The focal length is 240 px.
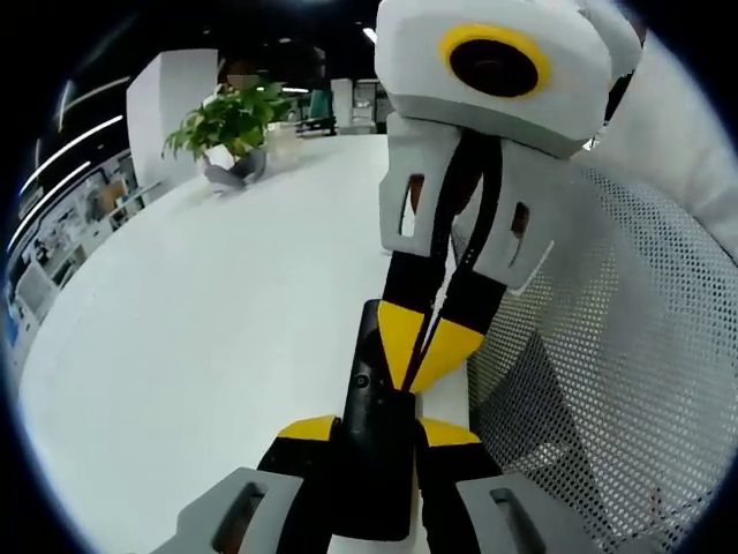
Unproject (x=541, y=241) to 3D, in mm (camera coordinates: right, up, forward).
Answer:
(63, 22, 79)

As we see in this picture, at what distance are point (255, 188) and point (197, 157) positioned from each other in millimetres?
275

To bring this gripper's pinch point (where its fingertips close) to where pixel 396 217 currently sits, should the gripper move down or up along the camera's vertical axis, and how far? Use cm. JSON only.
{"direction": "up", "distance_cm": 8.3}

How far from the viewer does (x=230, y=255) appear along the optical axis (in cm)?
25.7

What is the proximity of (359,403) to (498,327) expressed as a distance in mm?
121

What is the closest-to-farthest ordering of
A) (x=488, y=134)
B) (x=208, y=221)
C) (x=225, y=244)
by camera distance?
(x=488, y=134) → (x=225, y=244) → (x=208, y=221)

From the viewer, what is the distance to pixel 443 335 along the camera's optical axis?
0.327 feet

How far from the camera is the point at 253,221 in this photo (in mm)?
326

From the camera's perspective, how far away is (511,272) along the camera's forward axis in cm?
8.6

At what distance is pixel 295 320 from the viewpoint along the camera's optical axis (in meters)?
0.18

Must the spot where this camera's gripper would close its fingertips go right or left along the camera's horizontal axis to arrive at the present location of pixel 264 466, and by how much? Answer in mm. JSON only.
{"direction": "left", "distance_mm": 36}

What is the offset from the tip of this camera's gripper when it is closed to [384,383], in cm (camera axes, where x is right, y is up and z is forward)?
(0.4, 0.4, 0.2)

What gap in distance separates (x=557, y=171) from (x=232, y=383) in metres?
0.21

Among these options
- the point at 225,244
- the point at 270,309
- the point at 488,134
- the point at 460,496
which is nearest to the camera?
the point at 460,496

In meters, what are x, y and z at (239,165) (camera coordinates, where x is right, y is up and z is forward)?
(-0.370, 0.343, 0.486)

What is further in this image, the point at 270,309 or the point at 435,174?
the point at 270,309

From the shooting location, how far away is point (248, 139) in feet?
1.50

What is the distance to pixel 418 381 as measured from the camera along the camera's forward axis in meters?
0.11

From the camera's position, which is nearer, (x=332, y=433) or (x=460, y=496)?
(x=460, y=496)

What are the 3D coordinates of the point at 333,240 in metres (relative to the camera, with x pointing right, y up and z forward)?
(-0.055, 0.065, 0.272)

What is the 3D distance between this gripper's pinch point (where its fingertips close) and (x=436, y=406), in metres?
0.04

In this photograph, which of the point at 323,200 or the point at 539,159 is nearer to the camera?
the point at 539,159

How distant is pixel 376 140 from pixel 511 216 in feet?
3.85

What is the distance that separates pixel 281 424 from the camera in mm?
122

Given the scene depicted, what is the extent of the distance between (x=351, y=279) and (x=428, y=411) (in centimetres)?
13.3

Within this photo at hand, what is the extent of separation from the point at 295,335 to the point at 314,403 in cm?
5.7

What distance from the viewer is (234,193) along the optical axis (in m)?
0.47
